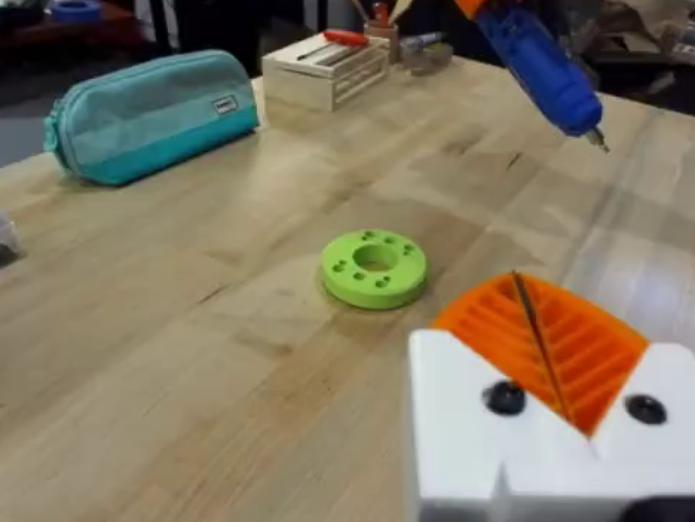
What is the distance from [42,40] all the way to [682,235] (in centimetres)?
164.9

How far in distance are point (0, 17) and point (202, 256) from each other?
1.406 meters

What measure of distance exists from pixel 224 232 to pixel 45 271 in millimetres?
145

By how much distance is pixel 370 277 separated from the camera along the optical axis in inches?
16.77

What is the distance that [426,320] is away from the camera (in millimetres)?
416

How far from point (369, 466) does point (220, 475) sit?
0.277ft

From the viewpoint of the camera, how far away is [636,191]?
23.63 inches

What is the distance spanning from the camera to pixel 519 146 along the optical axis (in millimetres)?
685

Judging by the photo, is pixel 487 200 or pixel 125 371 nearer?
pixel 125 371

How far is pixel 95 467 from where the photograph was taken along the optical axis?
0.312m

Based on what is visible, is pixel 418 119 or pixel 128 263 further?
pixel 418 119

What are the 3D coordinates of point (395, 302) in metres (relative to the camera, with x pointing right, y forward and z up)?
(0.038, 0.420, -0.032)

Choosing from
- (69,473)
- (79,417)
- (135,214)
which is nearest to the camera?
(69,473)

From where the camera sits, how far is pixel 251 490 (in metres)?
0.302

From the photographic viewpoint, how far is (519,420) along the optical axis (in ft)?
0.333

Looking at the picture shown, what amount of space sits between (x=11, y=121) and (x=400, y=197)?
1.088 m

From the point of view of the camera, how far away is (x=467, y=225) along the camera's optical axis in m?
0.529

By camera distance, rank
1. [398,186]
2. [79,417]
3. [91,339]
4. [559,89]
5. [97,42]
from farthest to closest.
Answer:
[97,42] > [398,186] > [559,89] > [91,339] > [79,417]

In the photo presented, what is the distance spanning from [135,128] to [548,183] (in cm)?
44.5

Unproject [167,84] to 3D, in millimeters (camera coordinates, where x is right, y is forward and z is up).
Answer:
(-185, 575, 182)

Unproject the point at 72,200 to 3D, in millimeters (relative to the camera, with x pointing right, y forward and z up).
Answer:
(-264, 541, 58)

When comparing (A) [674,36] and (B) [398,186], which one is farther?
(A) [674,36]

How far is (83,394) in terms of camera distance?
353mm
